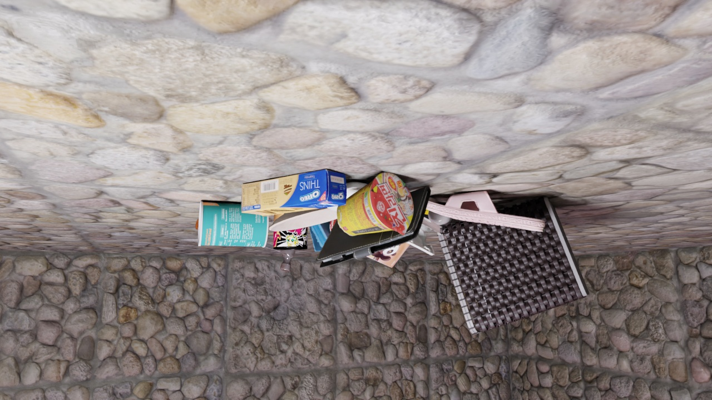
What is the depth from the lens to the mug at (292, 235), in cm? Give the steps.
Edge pixels: (273, 234), (307, 234)
Physical size parallel to the image plane ≈ 8.4 cm
Apparent size = 307 − 273 = 34 px
Focal length ≈ 510 px
Depth = focal length × physical size ÷ apparent size = 510 × 8.4 ÷ 34 = 126.0 cm
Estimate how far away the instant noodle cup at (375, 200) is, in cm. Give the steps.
Edge pixels: (337, 208), (414, 209)
Physical size parallel to the image plane ≈ 13.3 cm
Apparent size = √((414 − 337)² + (209 − 208)²) = 77 px
Depth = focal length × physical size ÷ apparent size = 510 × 13.3 ÷ 77 = 88.1 cm
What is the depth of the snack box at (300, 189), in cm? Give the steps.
Edge pixels: (242, 200), (346, 185)
Physical size parallel to the image plane ≈ 18.6 cm
Apparent size = √((346 − 242)² + (200 − 185)²) = 105 px
Depth = focal length × physical size ÷ apparent size = 510 × 18.6 ÷ 105 = 90.3 cm
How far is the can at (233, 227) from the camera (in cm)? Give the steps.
Edge pixels: (197, 223), (268, 225)
Physical size parallel to the image plane ≈ 16.1 cm
Apparent size = √((268 − 197)² + (225 − 223)²) = 71 px
Depth = focal length × physical size ÷ apparent size = 510 × 16.1 ÷ 71 = 115.6 cm
